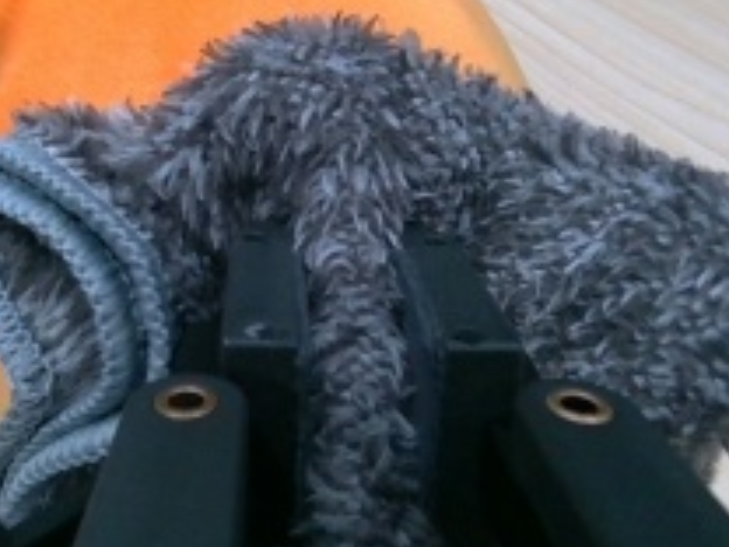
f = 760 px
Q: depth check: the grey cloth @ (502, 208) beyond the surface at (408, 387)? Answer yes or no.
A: yes
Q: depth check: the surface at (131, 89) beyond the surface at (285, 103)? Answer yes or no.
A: yes
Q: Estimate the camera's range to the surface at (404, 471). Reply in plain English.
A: Looks like 8.2 cm.
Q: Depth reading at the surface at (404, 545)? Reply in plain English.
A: It's 8.0 cm away.
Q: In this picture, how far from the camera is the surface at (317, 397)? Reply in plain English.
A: Roughly 8.3 cm.
